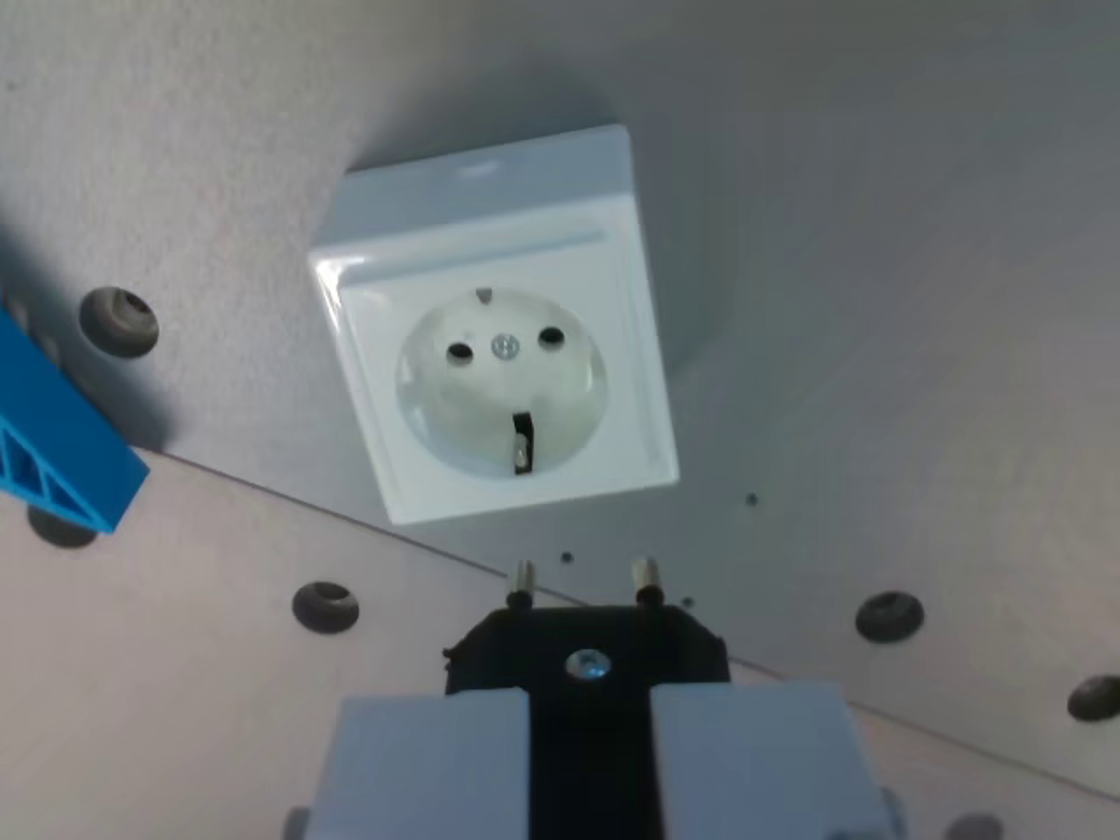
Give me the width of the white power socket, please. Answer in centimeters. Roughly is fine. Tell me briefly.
Maybe 6 centimeters.

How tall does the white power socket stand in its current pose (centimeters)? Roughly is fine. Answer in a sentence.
It's 5 centimeters tall.

